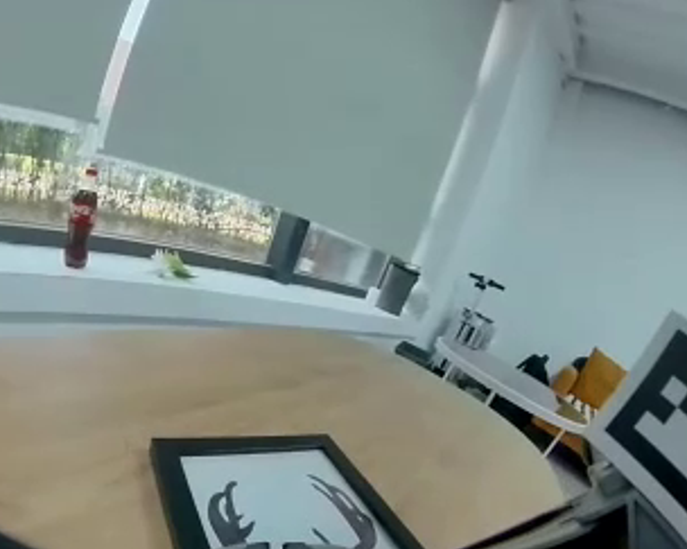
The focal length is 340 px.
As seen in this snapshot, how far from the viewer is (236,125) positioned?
3.625 feet

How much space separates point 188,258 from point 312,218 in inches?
21.70

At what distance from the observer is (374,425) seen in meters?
0.358

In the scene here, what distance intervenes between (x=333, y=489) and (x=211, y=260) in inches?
47.15

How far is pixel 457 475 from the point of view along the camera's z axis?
0.318 metres

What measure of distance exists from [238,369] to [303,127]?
3.812ft

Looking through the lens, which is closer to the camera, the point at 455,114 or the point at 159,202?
the point at 159,202

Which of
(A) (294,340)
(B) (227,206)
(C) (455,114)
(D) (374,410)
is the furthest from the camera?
(C) (455,114)

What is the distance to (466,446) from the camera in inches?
15.99

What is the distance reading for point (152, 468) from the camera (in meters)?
0.167

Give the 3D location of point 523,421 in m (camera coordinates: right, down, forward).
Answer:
(1.285, 0.933, 2.160)

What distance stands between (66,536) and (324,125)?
147.4 centimetres

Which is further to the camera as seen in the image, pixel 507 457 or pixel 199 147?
pixel 199 147

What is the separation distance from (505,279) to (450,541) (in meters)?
2.963

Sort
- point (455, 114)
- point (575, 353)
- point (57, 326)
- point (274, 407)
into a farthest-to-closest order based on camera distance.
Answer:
point (575, 353), point (455, 114), point (57, 326), point (274, 407)

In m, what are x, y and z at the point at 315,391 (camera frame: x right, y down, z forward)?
(-0.031, 0.137, 0.387)

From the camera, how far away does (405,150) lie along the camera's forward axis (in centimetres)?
182.6

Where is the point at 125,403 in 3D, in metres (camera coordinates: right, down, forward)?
(-0.171, 0.094, 0.220)

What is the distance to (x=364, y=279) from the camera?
2270mm

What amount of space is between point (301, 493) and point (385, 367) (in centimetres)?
43.0

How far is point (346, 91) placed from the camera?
4.642ft

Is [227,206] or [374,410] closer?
[374,410]

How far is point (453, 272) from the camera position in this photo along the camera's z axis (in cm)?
228.6
